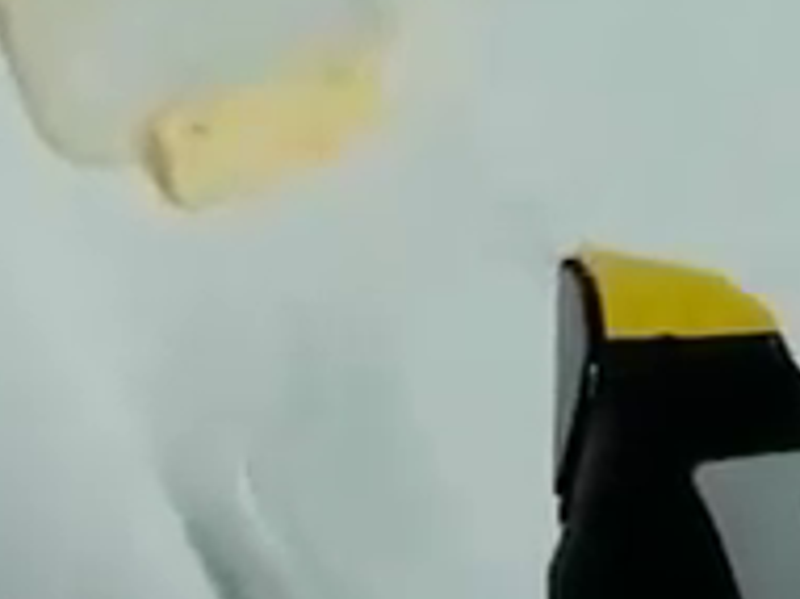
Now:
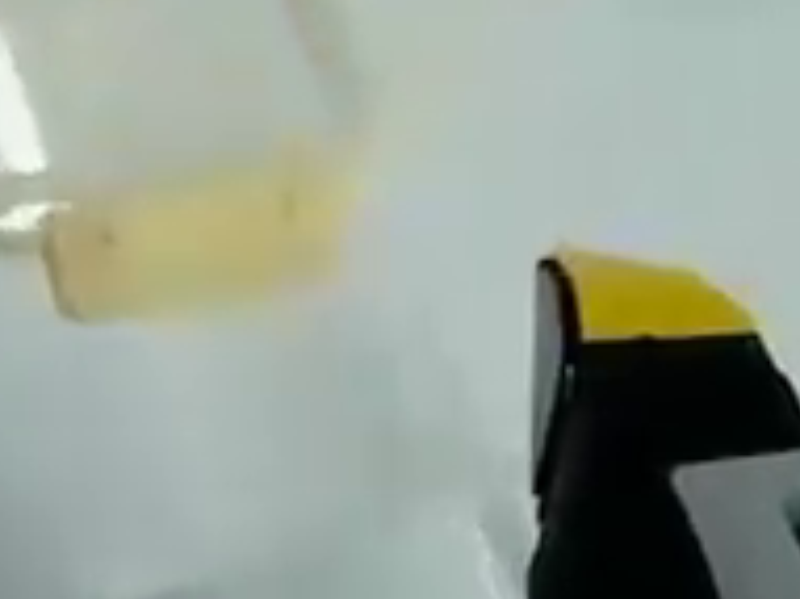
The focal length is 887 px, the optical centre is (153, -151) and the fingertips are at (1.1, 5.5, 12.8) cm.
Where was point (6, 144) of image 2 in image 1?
[90, 77]
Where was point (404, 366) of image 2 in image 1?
[459, 215]
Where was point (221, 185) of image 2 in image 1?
[278, 79]
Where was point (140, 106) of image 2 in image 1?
[194, 32]
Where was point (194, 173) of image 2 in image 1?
[254, 73]
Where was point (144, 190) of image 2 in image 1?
[220, 90]
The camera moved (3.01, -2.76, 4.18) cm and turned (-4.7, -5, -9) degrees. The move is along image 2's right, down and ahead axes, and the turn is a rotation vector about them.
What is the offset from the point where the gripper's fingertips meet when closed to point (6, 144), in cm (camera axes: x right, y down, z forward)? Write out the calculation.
In image 1: (90, 77)
Lens distortion: large, but it mostly cancels out here
Corrected for the turn = (90, 77) rotated by (4.7, 5, 9) degrees = (139, -6)
Disparity in y = -6 − 144 = -150 px
Pixels from centre = -6 − (-151) = 145 px
Depth = (focal length × move down − pixels from centre × move ahead) ÷ disparity = (887 × (-2.76) − 145 × 4.18) ÷ (-150) = (-2448.12 − 606.1) ÷ (-150) = -3054.22 ÷ (-150) = 20.4 cm
Right of the camera ≈ -3.5 cm
Down from the camera ≈ 7.1 cm
Offset = (right, down, depth) − fingertips = (-3.5, 7.1, 20.4) − (1.1, 5.5, 12.8) = (-4.6, 1.6, 7.6) cm
Between the fingers? no
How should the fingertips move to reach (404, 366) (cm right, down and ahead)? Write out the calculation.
In image 1: (459, 215)
Lens distortion: too large to triangulate
Depth by eye ≈ 16.6 cm
Right of the camera ≈ 5.5 cm
Down from the camera ≈ 11.4 cm
Offset = (right, down, depth) − fingertips = (5.5, 11.4, 16.6) − (1.1, 5.5, 12.8) = (4.4, 5.9, 3.8) cm
Between the fingers? no
